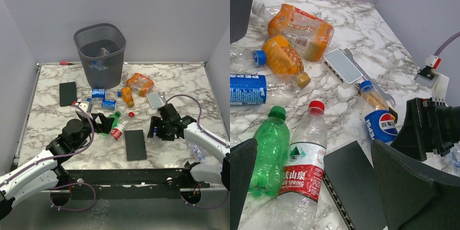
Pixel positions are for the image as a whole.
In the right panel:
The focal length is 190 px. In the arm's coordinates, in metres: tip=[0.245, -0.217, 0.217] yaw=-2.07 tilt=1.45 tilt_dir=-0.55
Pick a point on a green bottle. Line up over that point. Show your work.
Green bottle: pixel (269, 156)
Where the gripper would land: (275, 185)
Error right in the image ≈ -0.014 m
Error up in the image ≈ 0.039 m
Image right, in the arm's axes = (cos(yaw), sin(yaw)) = (cos(-2.07), sin(-2.07)) = (-0.479, -0.878)
Image up, in the arm's axes = (-sin(yaw), cos(yaw)) = (0.878, -0.479)
Move = error right * image right + error up * image up = -0.014 * (-0.479, -0.878) + 0.039 * (0.878, -0.479) = (0.041, -0.006) m
Target = tip + move = (0.245, -0.217) + (0.041, -0.006) = (0.286, -0.223) m
Distance to move = sqrt(0.041^2 + (-0.006)^2) = 0.041 m
Lined up to begin with (within 0.02 m)? 0.041 >= 0.02, so no
